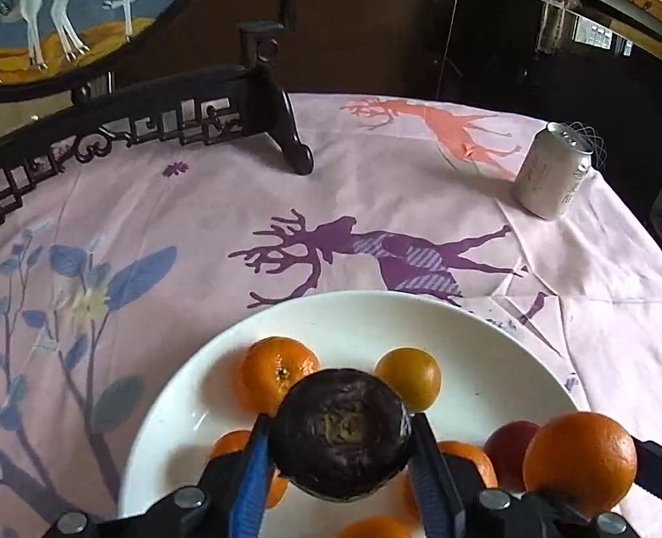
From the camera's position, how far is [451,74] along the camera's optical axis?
965mm

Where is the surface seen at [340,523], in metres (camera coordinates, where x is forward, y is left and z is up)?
(0.170, -0.004, -0.125)

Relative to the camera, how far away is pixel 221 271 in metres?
0.278

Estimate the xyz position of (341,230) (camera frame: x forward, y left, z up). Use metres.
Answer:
(0.321, -0.008, 0.031)

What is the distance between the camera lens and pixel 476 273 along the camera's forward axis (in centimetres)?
30.1

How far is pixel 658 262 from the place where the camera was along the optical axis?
34.6 cm

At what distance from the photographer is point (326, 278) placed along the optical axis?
28.2cm

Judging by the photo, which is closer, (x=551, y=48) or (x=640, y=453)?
(x=640, y=453)

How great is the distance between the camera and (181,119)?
35.1 cm

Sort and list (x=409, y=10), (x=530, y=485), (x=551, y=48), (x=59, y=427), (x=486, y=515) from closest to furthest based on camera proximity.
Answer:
(x=486, y=515)
(x=530, y=485)
(x=59, y=427)
(x=409, y=10)
(x=551, y=48)

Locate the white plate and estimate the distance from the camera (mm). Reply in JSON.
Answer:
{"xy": [170, 428], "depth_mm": 174}

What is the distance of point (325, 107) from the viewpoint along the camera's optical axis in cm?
47.9

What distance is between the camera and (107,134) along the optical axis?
0.314m

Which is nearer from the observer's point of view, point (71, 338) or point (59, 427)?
point (59, 427)

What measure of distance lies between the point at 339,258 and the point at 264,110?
0.190m

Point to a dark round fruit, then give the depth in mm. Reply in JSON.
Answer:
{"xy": [342, 443], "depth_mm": 102}

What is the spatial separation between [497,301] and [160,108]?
0.333m

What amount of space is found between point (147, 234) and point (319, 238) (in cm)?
13.9

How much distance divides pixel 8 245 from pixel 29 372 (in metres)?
0.146
